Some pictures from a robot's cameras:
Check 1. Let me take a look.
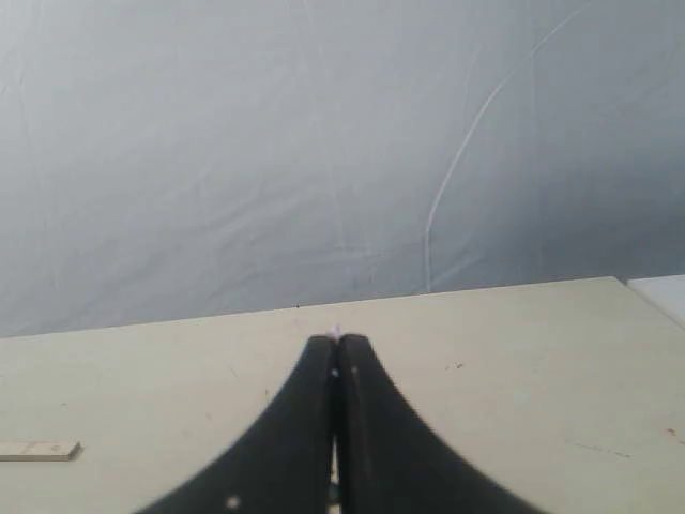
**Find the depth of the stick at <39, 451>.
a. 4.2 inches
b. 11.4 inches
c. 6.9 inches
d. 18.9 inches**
d

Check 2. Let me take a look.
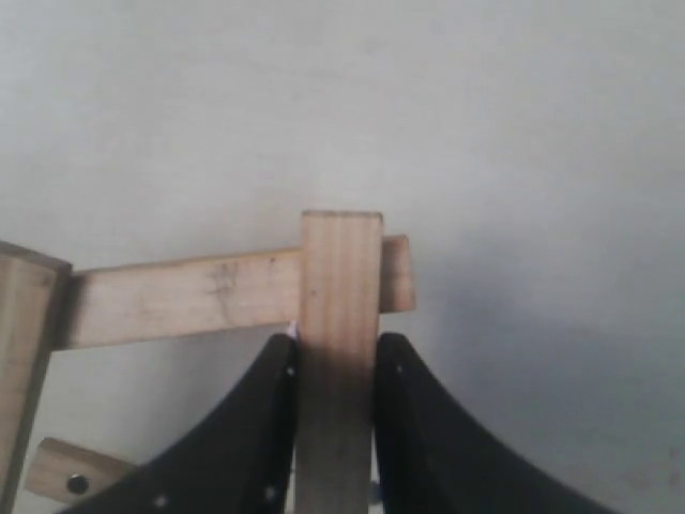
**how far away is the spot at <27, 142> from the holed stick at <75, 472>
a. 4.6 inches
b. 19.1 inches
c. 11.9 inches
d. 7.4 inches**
a

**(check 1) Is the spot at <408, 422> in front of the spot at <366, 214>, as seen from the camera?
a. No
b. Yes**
b

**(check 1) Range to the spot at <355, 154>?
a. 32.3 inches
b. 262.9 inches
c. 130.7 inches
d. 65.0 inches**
a

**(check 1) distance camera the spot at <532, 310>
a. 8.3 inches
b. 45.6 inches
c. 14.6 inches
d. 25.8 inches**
d

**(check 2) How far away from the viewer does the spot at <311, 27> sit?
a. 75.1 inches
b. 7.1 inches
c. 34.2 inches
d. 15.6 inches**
b

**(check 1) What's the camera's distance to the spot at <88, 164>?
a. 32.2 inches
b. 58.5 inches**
a

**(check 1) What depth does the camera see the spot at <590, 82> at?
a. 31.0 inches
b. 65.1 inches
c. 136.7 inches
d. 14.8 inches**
a

